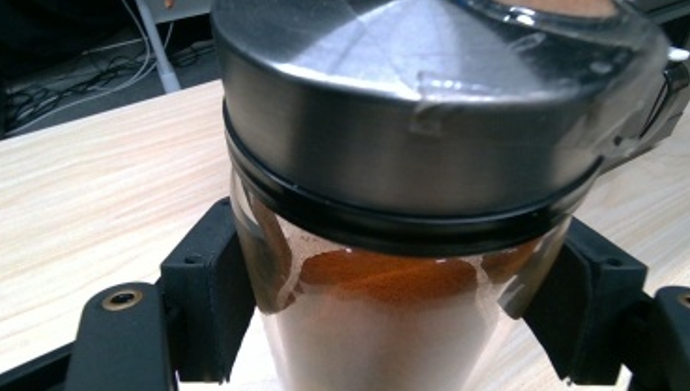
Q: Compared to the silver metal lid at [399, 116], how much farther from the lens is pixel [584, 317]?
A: Behind the silver metal lid at [399, 116], at a greater camera distance, sits pixel [584, 317], by 28 millimetres.
